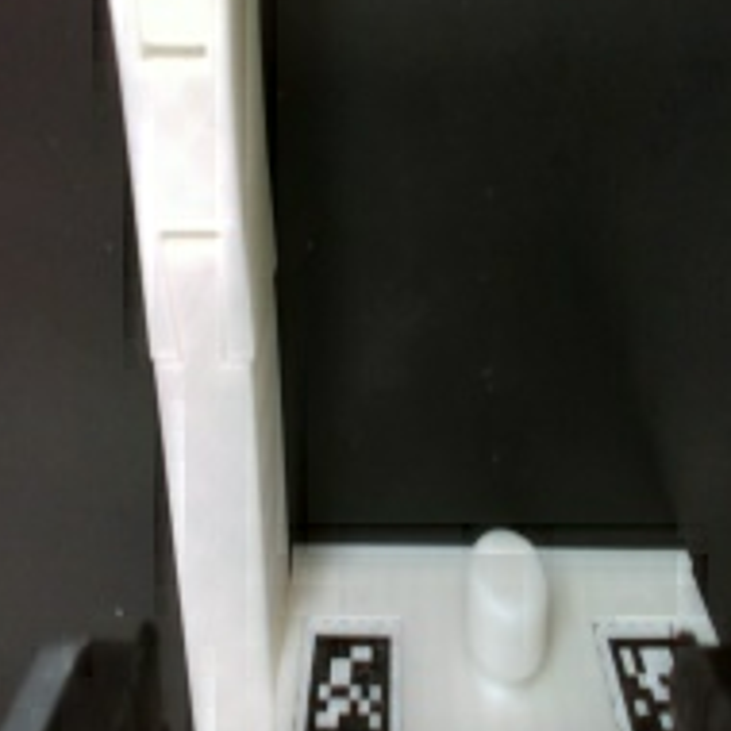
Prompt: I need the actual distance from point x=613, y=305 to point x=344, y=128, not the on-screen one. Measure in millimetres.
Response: ~73 mm

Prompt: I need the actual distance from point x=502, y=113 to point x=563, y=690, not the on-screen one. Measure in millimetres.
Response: ~82 mm

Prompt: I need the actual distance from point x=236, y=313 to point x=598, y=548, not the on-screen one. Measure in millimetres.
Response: ~110 mm

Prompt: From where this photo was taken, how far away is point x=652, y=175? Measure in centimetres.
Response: ~14.5 cm

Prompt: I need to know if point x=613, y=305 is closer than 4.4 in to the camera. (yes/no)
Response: no

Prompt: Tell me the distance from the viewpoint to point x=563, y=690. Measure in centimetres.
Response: ~15.3 cm

